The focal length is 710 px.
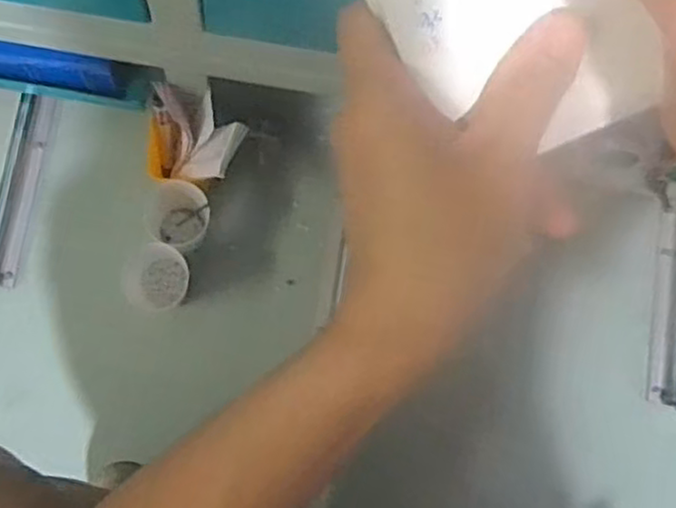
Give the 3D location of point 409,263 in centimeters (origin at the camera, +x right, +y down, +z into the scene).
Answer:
(2.1, 0.2, 23.3)

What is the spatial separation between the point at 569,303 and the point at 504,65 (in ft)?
1.806

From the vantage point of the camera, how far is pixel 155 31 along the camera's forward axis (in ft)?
1.847

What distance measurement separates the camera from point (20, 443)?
0.720m

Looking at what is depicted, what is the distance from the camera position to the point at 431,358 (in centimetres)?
23.7

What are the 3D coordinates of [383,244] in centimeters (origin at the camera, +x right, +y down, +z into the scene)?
(1.3, -0.3, 23.4)

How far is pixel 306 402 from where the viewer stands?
0.779ft

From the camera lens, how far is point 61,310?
72.9 cm

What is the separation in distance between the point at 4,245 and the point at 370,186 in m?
0.597

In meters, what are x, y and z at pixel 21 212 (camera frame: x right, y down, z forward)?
(-0.342, -0.045, 0.719)

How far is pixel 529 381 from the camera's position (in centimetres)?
75.9

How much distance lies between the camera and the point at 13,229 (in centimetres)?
71.4

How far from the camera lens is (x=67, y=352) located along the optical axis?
29.11 inches

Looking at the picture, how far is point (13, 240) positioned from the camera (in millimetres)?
715

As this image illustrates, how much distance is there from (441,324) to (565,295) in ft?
1.827

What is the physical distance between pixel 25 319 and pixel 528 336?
52.3cm

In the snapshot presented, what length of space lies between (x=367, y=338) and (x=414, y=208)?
4.4 centimetres
